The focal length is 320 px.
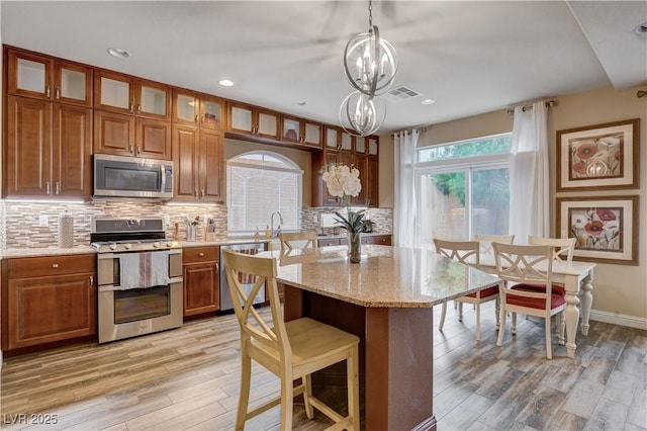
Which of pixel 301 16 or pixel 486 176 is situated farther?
pixel 486 176

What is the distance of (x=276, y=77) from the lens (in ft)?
11.5

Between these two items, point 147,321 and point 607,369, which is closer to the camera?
point 607,369

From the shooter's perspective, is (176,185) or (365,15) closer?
(365,15)

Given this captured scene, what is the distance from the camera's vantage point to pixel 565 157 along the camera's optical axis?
4.04 meters

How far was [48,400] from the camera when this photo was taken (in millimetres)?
2170

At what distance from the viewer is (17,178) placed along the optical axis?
288 cm

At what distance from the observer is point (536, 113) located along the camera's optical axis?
13.7 ft

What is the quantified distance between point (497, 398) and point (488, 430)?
1.29 ft

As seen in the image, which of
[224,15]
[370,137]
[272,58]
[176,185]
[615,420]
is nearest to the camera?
[615,420]

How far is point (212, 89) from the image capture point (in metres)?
3.85

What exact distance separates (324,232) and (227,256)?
4.04m

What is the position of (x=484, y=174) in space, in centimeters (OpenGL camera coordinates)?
(245, 62, -493)

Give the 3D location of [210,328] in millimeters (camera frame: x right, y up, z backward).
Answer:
(-1231, -1231, -3537)

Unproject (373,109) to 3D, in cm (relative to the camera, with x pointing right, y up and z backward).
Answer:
(44, 92, -282)

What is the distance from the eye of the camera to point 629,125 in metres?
3.62

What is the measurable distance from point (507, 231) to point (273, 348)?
4.23 metres

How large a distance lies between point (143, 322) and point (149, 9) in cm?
279

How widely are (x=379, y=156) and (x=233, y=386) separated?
4887 mm

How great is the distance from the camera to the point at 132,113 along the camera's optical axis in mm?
3477

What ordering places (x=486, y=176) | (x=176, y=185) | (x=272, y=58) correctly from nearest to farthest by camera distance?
(x=272, y=58) < (x=176, y=185) < (x=486, y=176)

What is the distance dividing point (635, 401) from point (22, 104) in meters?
5.32

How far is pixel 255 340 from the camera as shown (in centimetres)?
173
